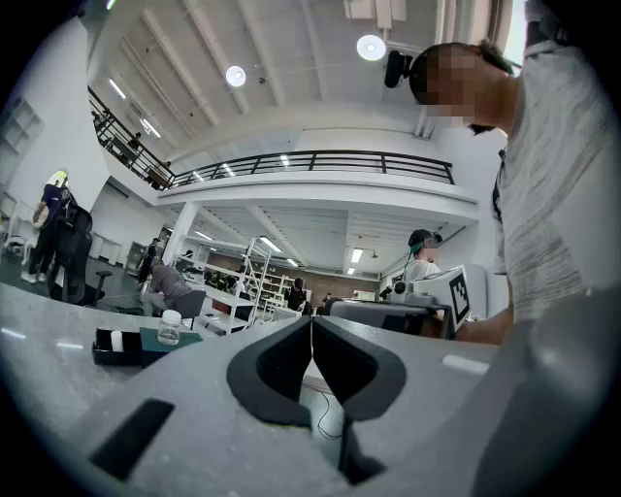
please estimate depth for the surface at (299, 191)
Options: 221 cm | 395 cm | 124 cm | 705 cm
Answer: 221 cm
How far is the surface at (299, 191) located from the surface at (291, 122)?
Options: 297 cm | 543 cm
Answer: 297 cm
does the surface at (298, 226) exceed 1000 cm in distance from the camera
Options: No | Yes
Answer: No
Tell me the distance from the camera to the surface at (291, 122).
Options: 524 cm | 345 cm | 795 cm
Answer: 345 cm
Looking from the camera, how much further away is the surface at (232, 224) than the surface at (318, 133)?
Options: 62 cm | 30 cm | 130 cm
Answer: 130 cm
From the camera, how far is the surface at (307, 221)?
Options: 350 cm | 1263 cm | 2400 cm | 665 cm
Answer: 350 cm
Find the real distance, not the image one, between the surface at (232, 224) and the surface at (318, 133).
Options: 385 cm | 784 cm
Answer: 385 cm
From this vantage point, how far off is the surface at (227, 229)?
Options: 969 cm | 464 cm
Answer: 464 cm
